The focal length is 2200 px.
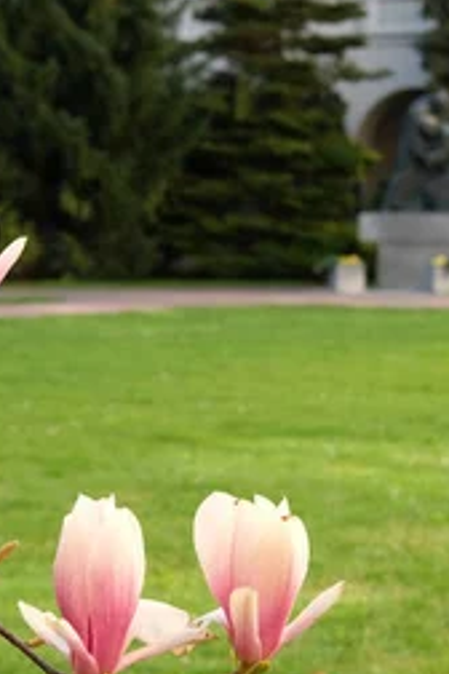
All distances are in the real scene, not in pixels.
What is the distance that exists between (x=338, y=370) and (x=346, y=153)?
685 inches

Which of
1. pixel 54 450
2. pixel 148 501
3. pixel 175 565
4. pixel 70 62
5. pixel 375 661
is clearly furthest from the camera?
pixel 70 62

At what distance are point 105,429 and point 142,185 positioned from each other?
21009 mm

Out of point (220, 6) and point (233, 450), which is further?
point (220, 6)

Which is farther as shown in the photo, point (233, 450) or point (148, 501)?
point (233, 450)

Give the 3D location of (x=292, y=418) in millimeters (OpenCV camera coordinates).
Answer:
(388, 464, 12559)

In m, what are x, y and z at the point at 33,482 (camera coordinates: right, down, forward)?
(-0.82, 0.63, 9.49)

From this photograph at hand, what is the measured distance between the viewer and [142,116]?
32141 millimetres

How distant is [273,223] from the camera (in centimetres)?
3306

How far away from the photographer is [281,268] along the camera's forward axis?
32.9m

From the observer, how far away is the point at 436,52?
3469 cm

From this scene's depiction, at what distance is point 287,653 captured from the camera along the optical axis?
641 centimetres

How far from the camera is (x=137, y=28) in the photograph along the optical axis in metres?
32.5

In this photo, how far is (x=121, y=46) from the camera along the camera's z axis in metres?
32.6

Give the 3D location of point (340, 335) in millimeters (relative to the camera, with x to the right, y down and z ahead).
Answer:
(1042, -12, 19795)

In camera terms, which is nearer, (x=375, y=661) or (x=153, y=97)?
(x=375, y=661)

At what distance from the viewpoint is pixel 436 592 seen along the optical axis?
7.28m

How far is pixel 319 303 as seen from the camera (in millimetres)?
25892

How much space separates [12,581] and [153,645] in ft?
20.0

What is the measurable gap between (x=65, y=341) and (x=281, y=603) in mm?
17040

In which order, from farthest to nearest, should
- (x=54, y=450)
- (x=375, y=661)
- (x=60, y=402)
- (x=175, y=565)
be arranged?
(x=60, y=402) > (x=54, y=450) > (x=175, y=565) > (x=375, y=661)

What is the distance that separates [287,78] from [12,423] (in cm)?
2201

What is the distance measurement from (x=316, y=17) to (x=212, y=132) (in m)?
2.39
